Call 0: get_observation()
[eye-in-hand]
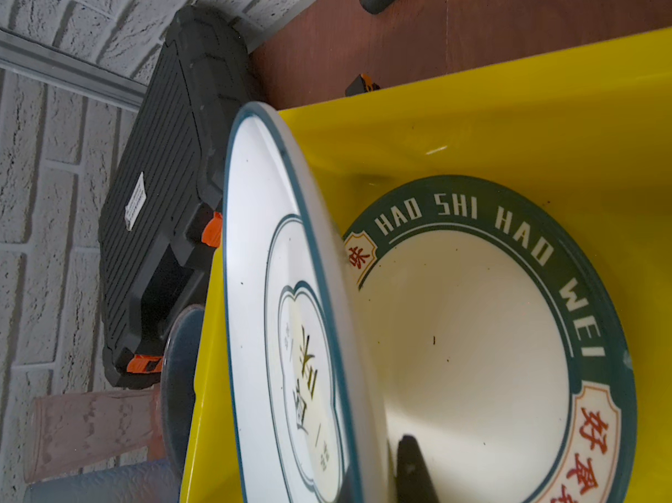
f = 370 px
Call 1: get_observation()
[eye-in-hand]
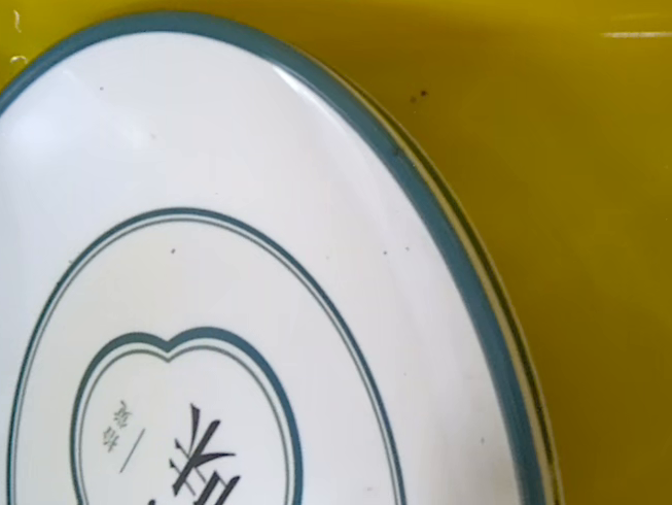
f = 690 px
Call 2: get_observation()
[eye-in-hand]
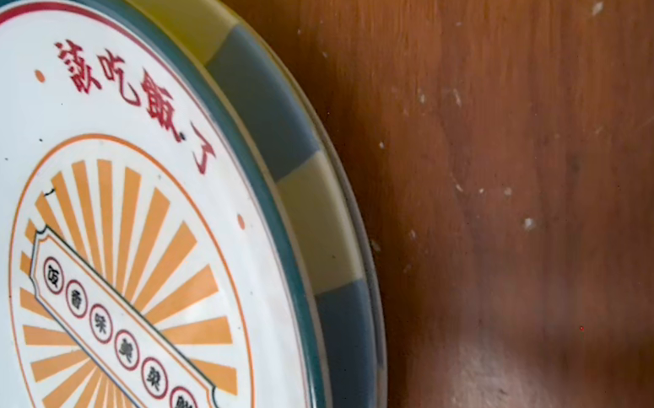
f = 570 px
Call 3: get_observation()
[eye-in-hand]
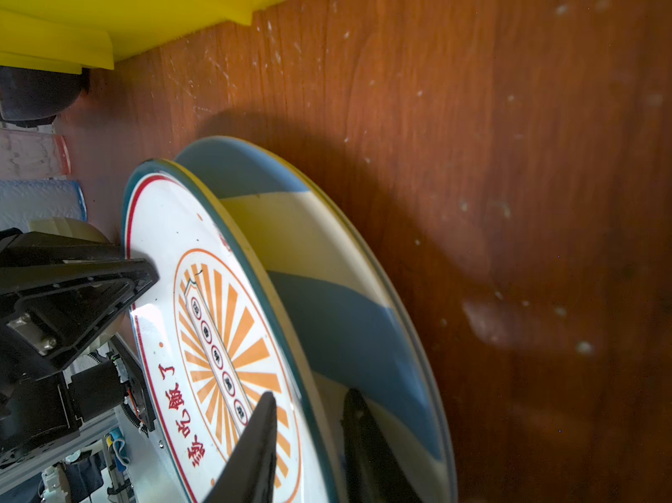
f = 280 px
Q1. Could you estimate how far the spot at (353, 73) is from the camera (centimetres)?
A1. 8.3

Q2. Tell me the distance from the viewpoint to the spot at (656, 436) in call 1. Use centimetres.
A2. 11.1

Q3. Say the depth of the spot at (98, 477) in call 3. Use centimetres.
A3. 100.9

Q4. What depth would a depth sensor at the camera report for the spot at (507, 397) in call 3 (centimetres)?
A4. 7.6

